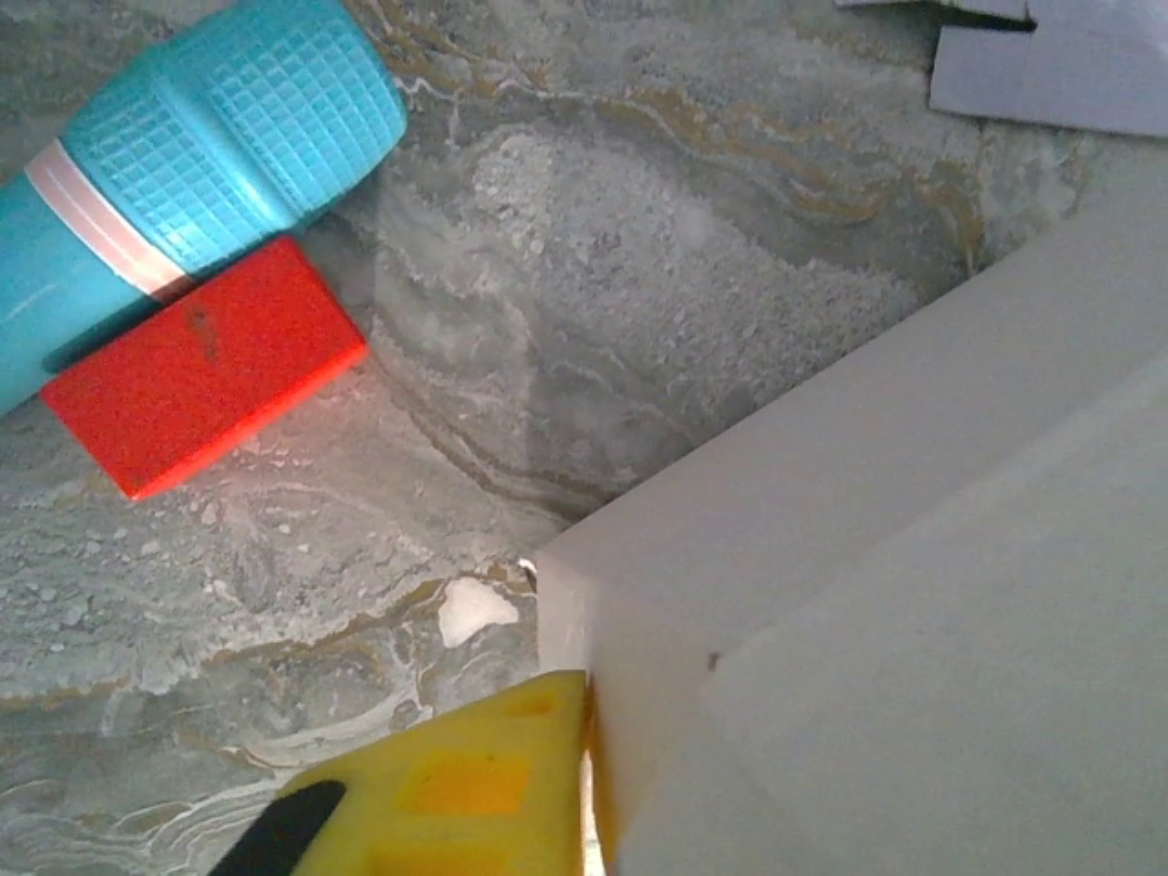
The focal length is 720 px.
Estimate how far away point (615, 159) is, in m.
0.204
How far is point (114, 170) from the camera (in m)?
0.136
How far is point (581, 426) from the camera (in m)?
0.204
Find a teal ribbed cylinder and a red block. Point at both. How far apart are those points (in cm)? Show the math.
Teal ribbed cylinder: pixel (203, 148), depth ≈ 13.8 cm
Red block: pixel (203, 387), depth ≈ 15.2 cm
Difference in the image plane ≈ 4.6 cm
Depth difference = 15.2 - 13.8 = 1.4 cm
Straight-line distance = sqrt(difference in the image plane^2 + depth difference^2) = sqrt(4.6^2 + 1.4^2) = 4.8 cm
